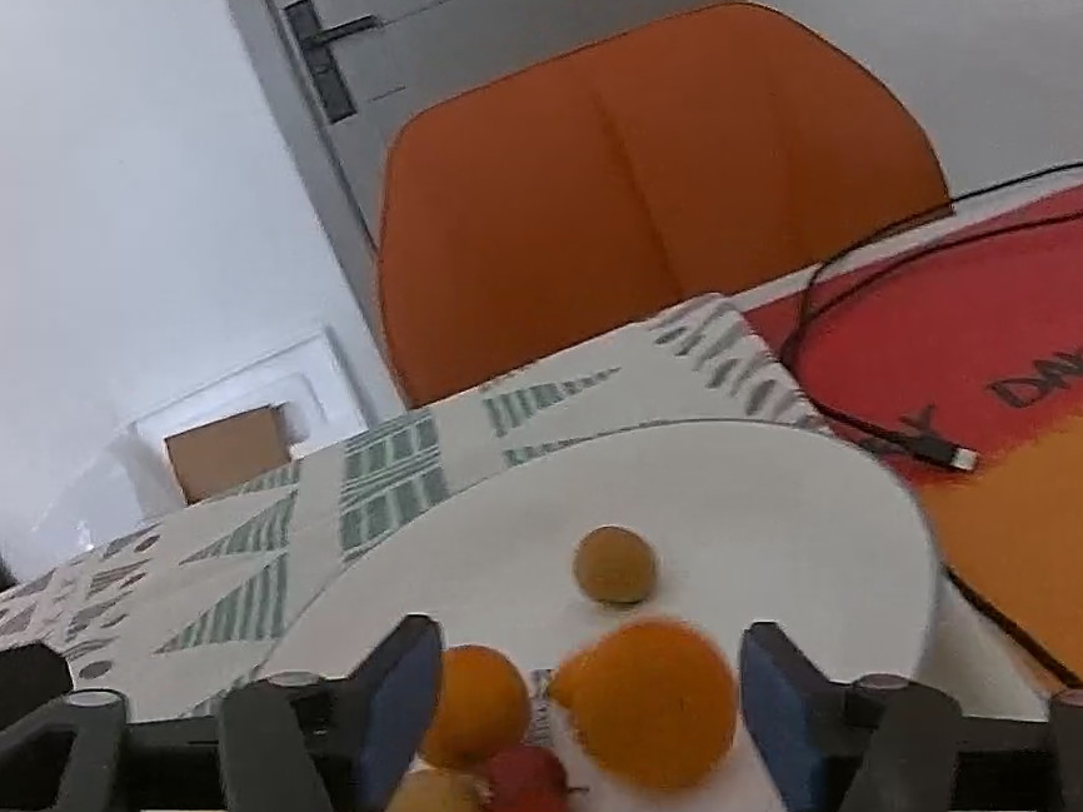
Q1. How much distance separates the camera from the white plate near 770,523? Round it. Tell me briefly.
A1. 28 cm, roughly.

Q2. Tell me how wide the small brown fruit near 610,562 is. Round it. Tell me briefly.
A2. Approximately 3 cm.

